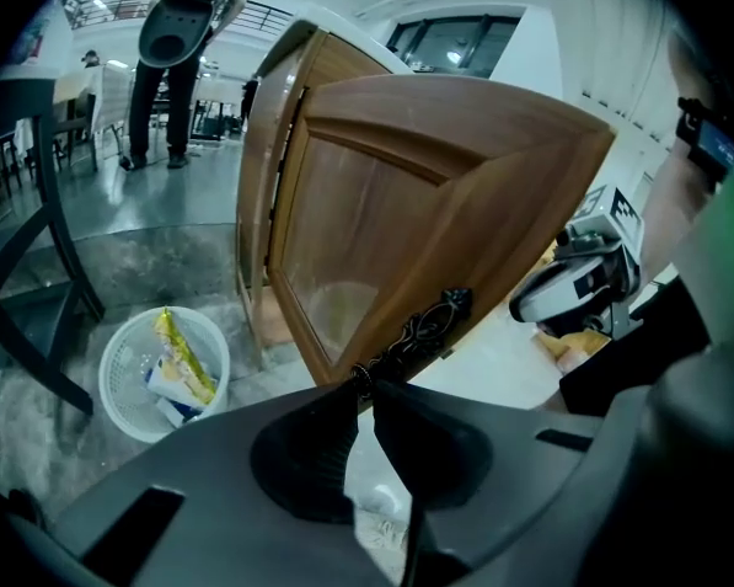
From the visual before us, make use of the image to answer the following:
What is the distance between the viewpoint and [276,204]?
0.221 m

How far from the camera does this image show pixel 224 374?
273 millimetres

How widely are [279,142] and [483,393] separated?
1.324 metres

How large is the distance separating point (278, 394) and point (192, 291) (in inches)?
20.76

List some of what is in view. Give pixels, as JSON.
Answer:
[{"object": "cabinet door", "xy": [370, 212]}, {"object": "dark handle", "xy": [428, 327]}]

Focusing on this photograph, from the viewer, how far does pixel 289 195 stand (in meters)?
0.208

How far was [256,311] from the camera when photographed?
34.3 cm

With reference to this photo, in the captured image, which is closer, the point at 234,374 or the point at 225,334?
the point at 234,374

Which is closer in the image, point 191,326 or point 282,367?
point 191,326

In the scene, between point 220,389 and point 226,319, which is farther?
point 226,319

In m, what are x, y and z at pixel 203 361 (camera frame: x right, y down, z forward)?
(-0.417, 0.175, 0.366)

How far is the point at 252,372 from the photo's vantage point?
0.513 metres

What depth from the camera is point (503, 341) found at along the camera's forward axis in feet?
4.575

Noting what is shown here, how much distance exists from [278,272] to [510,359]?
1.733 meters

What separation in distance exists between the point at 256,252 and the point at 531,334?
2273 mm

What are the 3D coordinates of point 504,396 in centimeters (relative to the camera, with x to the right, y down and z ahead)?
(89.7, 67.2, 96.2)

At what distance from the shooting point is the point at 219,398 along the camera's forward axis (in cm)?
24.6

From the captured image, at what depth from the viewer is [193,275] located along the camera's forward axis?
535 mm
